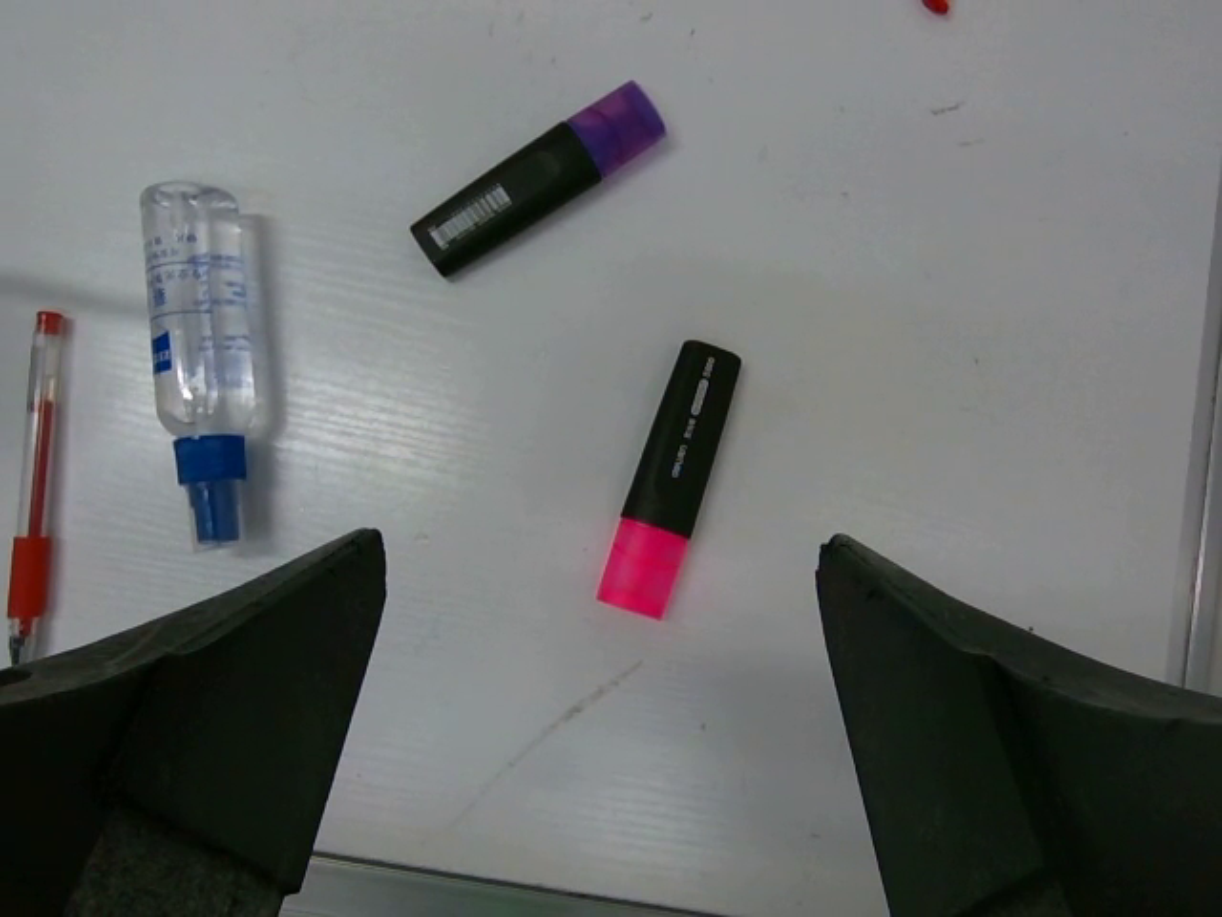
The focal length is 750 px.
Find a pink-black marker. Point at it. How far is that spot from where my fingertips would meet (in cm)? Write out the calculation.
Where the fingertips would meet: pixel (598, 549), depth ≈ 14.9 cm
Pink-black marker: pixel (659, 514), depth ≈ 27.4 cm
Forward = object depth - fingertip depth = 27.4 - 14.9 = 12.5 cm
Right of the fingertips ≈ 1.7 cm
Down from the fingertips ≈ 0.3 cm
Distance = √(forward² + right² + down²) = √(12.5² + 1.7² + 0.3²) = 12.6 cm
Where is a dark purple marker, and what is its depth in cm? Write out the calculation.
Location: (558, 167)
Edge pixels: (423, 251), (652, 106)
Span in pixels = √((652 - 423)² + (251 - 106)²) = 271 px
True span ≈ 10.4 cm
Distance = focal length × true span / span in pixels = 750 × 10.4 / 271 = 28.8 cm
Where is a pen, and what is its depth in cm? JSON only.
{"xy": [31, 545], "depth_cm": 27.0}
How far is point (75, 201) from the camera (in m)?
0.286
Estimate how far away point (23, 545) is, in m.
0.270
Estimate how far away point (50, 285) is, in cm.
28.3
